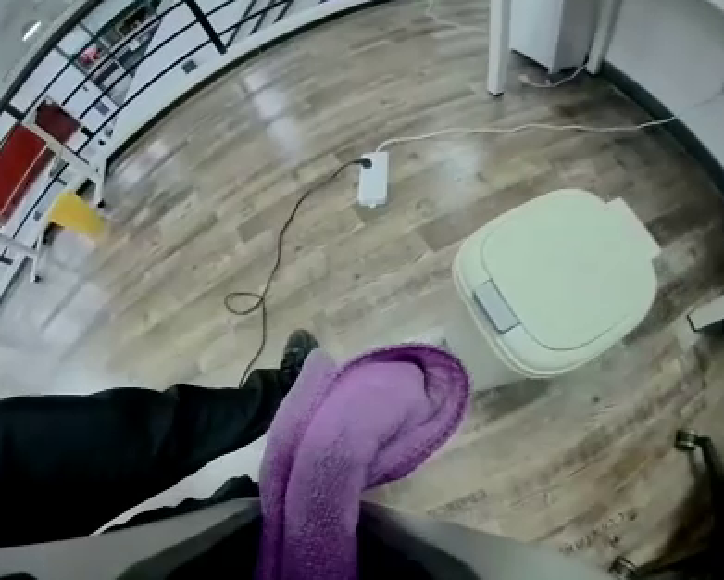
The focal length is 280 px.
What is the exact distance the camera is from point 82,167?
4.691 ft

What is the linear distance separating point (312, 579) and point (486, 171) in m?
1.100

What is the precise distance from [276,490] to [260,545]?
0.85 inches

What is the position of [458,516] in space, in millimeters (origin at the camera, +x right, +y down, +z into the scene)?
(261, 517, 532)

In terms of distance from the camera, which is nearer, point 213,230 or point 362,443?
point 362,443

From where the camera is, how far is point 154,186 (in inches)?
52.83

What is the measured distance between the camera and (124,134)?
1.663m

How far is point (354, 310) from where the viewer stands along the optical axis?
0.803 meters

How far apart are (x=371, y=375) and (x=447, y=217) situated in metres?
0.863

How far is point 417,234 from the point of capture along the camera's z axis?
0.876m

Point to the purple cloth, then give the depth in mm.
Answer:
(341, 441), 84 mm

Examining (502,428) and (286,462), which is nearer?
(286,462)

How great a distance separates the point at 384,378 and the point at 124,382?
1.250 metres

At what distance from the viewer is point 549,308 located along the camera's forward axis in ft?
1.063

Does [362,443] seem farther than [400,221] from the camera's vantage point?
No

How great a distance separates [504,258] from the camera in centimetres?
35.9

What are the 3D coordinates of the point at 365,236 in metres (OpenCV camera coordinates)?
(0.013, -0.168, 0.904)

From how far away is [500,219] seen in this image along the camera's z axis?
1.280ft

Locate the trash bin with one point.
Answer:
[563,286]
